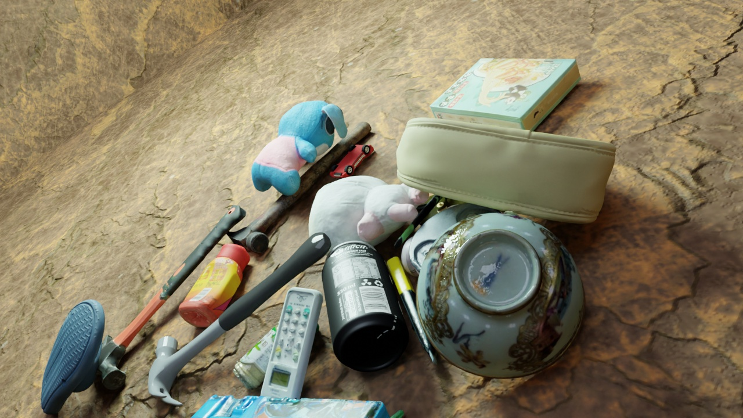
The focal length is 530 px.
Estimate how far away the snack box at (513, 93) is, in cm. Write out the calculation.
Opposite edges: (430, 106), (579, 73)
Actual size ~ 24.5 cm
Size in the image = sqrt((579 - 430)**2 + (106 - 73)**2) = 153 px
Depth = focal length * actual size / size in the image = 530 * 24.5 / 153 = 84.9 cm
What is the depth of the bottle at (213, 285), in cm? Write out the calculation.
Opposite edges: (243, 247), (190, 324)
Actual size ~ 14.0 cm
Size in the image = sqrt((243 - 190)**2 + (324 - 247)**2) = 93 px
Depth = focal length * actual size / size in the image = 530 * 14.0 / 93 = 79.8 cm
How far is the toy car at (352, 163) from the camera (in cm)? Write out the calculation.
Opposite edges: (334, 177), (368, 144)
Actual size ~ 8.2 cm
Size in the image = sqrt((368 - 334)**2 + (177 - 144)**2) = 47 px
Depth = focal length * actual size / size in the image = 530 * 8.2 / 47 = 92.5 cm
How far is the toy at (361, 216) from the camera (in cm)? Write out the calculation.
Opposite edges: (311, 207), (427, 200)
Actual size ~ 15.4 cm
Size in the image = sqrt((427 - 311)**2 + (207 - 200)**2) = 116 px
Depth = focal length * actual size / size in the image = 530 * 15.4 / 116 = 70.4 cm
